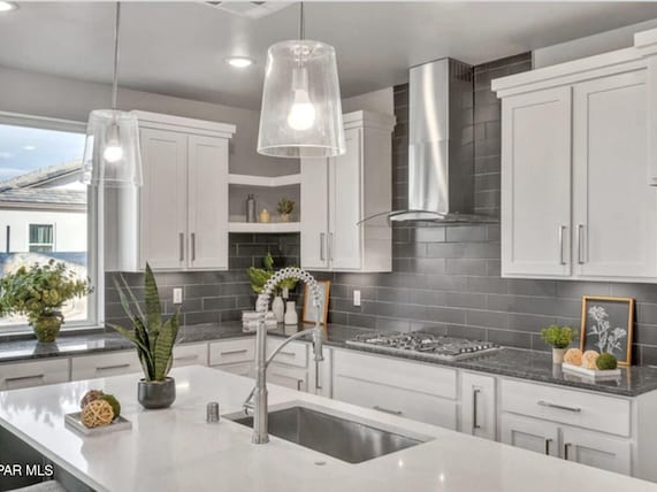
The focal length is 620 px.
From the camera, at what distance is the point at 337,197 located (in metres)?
4.30

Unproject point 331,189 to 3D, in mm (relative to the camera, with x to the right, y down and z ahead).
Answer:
(25, -400, 4344)

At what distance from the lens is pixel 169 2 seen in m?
2.92

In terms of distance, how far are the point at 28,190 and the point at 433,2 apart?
9.20 feet

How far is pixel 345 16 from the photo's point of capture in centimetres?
308

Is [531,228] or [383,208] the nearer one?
[531,228]

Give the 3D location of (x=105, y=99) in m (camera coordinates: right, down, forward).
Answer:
(-1.54, -1.01, 4.31)

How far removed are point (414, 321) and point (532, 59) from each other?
5.99ft

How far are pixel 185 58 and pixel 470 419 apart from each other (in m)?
2.63

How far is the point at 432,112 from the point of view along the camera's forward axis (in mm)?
3759

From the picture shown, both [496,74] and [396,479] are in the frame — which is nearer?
[396,479]

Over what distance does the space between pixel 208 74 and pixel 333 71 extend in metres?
2.42

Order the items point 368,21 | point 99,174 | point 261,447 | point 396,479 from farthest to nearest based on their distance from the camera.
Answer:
1. point 368,21
2. point 99,174
3. point 261,447
4. point 396,479

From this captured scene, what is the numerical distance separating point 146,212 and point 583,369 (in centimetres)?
286

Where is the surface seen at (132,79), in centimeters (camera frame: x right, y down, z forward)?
(-132, -112, 419)

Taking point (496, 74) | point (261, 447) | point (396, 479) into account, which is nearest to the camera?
point (396, 479)

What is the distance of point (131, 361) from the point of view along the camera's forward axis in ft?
12.5

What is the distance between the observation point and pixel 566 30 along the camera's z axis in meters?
3.21

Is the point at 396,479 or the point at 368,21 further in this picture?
the point at 368,21

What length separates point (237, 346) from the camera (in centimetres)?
432

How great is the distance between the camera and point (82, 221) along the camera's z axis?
4311 millimetres

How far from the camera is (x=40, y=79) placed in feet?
13.3

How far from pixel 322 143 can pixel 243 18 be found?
5.19ft
